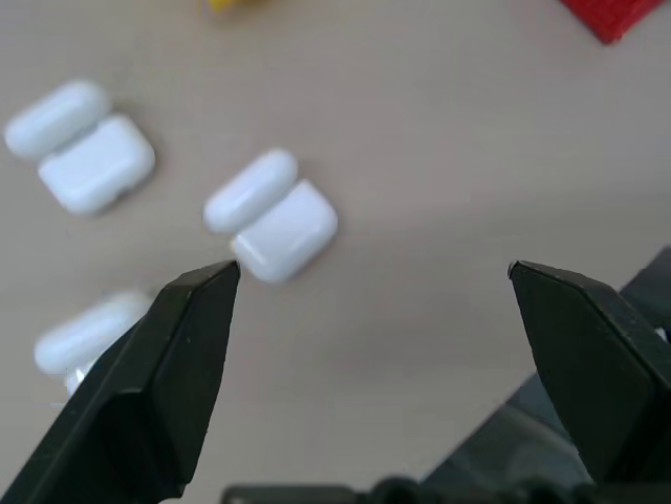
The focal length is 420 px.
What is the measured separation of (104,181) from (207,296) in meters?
0.128

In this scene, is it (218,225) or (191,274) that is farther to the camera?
(218,225)

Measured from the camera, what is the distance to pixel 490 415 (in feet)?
0.575

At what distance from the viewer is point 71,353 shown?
159 millimetres

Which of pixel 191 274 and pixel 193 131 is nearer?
pixel 191 274

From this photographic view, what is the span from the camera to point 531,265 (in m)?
0.096

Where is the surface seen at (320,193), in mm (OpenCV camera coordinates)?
(-7, -26, 179)

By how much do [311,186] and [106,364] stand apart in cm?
12.7

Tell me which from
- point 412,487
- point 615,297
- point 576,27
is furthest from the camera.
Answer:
point 576,27

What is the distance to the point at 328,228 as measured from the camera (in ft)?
0.577

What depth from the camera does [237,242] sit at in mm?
177

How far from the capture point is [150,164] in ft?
0.608

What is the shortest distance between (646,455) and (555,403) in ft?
0.061

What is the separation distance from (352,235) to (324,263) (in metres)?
0.018

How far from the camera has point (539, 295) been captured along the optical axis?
0.089 metres

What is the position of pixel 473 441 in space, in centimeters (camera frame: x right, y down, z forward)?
(5.9, 8.0, 17.5)

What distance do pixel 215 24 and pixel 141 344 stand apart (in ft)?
0.646

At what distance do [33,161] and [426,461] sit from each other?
0.216 meters

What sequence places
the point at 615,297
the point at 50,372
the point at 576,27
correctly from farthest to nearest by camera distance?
1. the point at 576,27
2. the point at 50,372
3. the point at 615,297

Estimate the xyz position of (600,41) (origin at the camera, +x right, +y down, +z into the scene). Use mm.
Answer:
(146, -117, 225)

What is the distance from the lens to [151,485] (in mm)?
65

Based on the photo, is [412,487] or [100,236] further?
[100,236]

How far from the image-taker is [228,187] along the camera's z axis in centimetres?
17.1
